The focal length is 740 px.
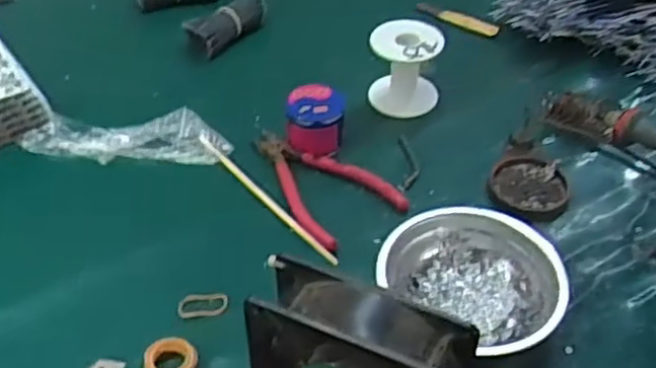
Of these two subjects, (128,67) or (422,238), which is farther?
(128,67)

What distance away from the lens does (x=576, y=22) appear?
75.0cm

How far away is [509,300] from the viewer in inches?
20.74

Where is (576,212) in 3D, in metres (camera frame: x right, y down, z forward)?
(0.216, 0.025, 0.635)

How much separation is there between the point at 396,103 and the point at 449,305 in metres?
0.239

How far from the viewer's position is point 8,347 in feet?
1.646

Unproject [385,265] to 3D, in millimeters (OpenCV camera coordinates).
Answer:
(41, 57, 517)

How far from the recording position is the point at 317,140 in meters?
0.643

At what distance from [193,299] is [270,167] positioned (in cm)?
14.9

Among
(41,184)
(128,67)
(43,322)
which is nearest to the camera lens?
(43,322)

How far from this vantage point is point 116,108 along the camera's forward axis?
71.6 centimetres

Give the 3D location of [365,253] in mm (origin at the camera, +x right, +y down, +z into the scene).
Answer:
(29, 54, 568)

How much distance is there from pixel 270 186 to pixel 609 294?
0.281 metres

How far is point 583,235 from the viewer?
606 mm

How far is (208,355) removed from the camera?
500 mm

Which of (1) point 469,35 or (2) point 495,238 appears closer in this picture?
(2) point 495,238

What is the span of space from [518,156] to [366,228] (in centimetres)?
15.8

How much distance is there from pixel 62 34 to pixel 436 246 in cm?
47.3

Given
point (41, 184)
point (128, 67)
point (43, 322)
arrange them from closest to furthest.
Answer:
1. point (43, 322)
2. point (41, 184)
3. point (128, 67)

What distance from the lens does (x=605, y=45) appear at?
2.476 feet

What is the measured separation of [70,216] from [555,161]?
40.8 cm

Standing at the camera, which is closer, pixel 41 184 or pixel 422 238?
pixel 422 238

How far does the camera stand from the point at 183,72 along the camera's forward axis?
75.3cm
